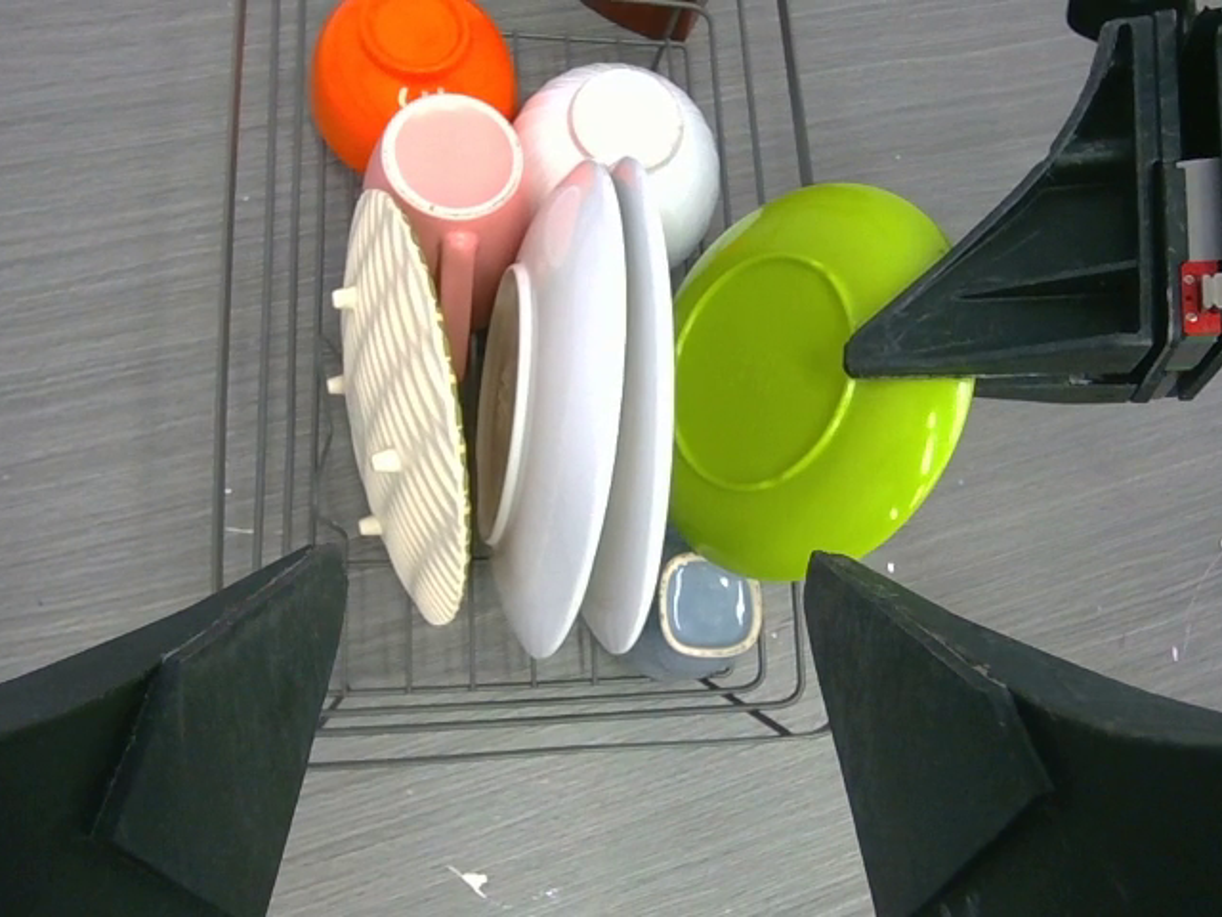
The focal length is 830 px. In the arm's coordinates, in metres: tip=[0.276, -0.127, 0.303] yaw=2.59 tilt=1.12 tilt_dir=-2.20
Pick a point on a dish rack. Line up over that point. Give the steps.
Dish rack: pixel (541, 709)
Spot straight below the gripper: (501, 618)
Error right in the image ≈ 0.029 m
Error up in the image ≈ -0.040 m
Image right, in the arm's axes = (cos(yaw), sin(yaw)) = (cos(2.59), sin(2.59)) = (-0.852, 0.524)
Image up, in the arm's axes = (-sin(yaw), cos(yaw)) = (-0.524, -0.852)
Move = error right × image right + error up × image up = 0.029 × (-0.852, 0.524) + (-0.040) × (-0.524, -0.852) = (-0.004, 0.049) m
New position = tip + move = (0.276, -0.127) + (-0.004, 0.049) = (0.272, -0.078) m
Distance to move = √((-0.004)² + 0.049²) = 0.049 m
Lined up to begin with (within 0.02 m)? 0.049 ≥ 0.02, so no
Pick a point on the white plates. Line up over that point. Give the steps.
White plates: pixel (581, 384)
Spot straight below the gripper: (501, 618)
Error right in the image ≈ 0.017 m
Error up in the image ≈ 0.067 m
Image right, in the arm's axes = (cos(yaw), sin(yaw)) = (cos(2.59), sin(2.59)) = (-0.852, 0.524)
Image up, in the arm's axes = (-sin(yaw), cos(yaw)) = (-0.524, -0.852)
Move = error right × image right + error up × image up = 0.017 × (-0.852, 0.524) + 0.067 × (-0.524, -0.852) = (-0.050, -0.048) m
New position = tip + move = (0.276, -0.127) + (-0.050, -0.048) = (0.226, -0.175) m
Distance to move = √((-0.050)² + (-0.048)²) = 0.069 m
Lined up to begin with (within 0.02 m)? 0.069 ≥ 0.02, so no
